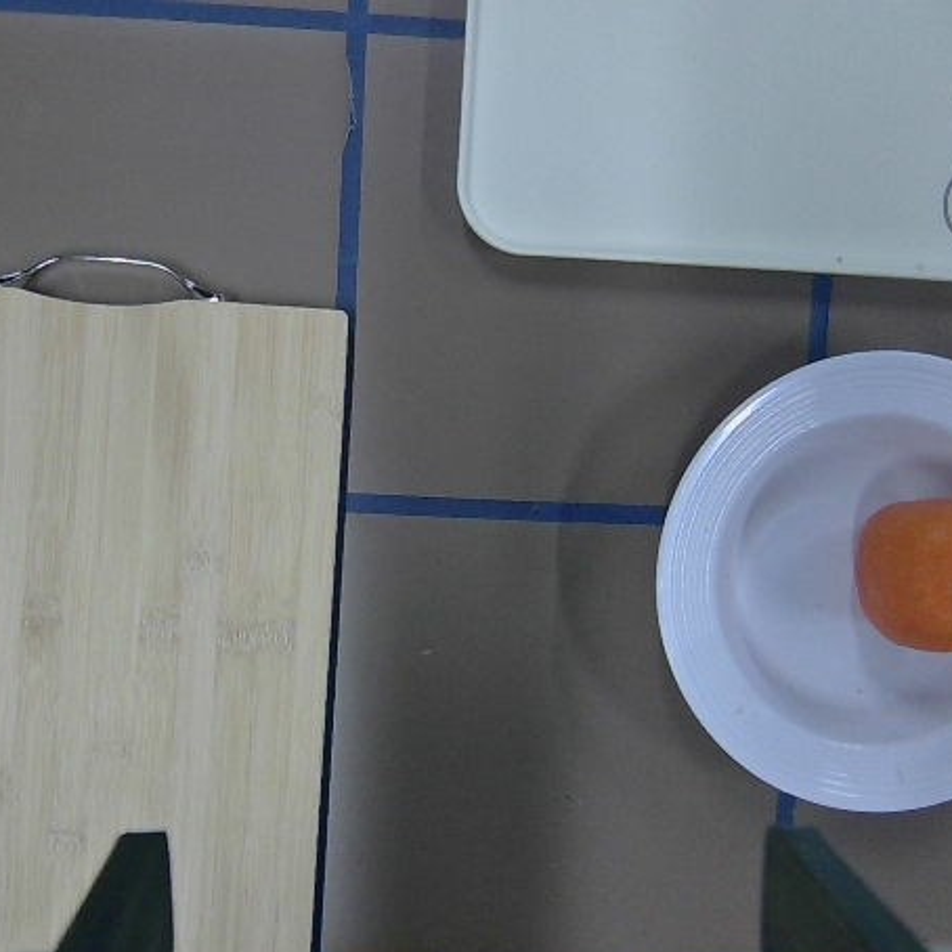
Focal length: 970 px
Looking down the gripper's axis, the fingertips are behind the orange by 0.274 m.
The separation between the fingertips and the plate located at column 854, row 722 measures 0.394 m.
In the left-right direction, the orange is displaced from the claw by 0.234 m right.
